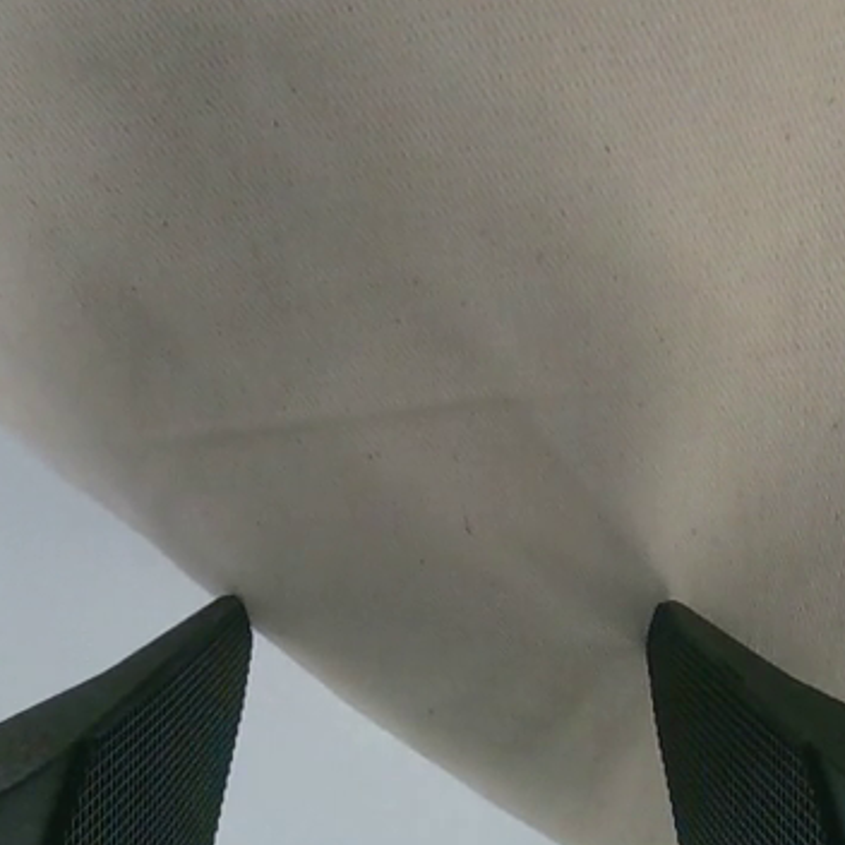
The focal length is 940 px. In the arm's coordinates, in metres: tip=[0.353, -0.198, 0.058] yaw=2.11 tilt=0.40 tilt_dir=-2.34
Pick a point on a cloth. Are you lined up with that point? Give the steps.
Cloth: pixel (495, 282)
Where the gripper would land: (456, 587)
Error right in the picture: about 0.006 m
Error up in the picture: about 0.053 m
Picture right, in the arm's axes = (cos(yaw), sin(yaw)) = (cos(2.11), sin(2.11)) = (-0.513, 0.858)
Picture up, in the arm's axes = (-sin(yaw), cos(yaw)) = (-0.858, -0.513)
Move = error right * picture right + error up * picture up = 0.006 * (-0.513, 0.858) + 0.053 * (-0.858, -0.513) = (-0.049, -0.022) m
Target = tip + move = (0.353, -0.198) + (-0.049, -0.022) = (0.304, -0.220) m
Length of the move = sqrt((-0.049)^2 + (-0.022)^2) = 0.054 m
Lined up (within 0.02 m)? 0.054 >= 0.02, so no
